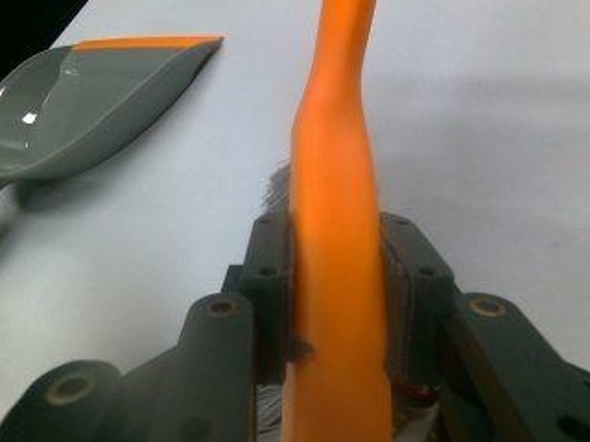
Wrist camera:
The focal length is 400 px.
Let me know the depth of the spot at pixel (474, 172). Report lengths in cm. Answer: 14.8
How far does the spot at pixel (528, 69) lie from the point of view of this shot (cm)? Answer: 15.9
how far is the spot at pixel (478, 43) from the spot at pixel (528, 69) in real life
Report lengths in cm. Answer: 2.7
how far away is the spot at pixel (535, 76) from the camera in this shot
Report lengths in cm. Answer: 15.6
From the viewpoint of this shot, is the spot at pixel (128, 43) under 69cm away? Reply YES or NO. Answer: YES
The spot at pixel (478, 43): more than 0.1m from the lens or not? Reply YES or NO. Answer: YES
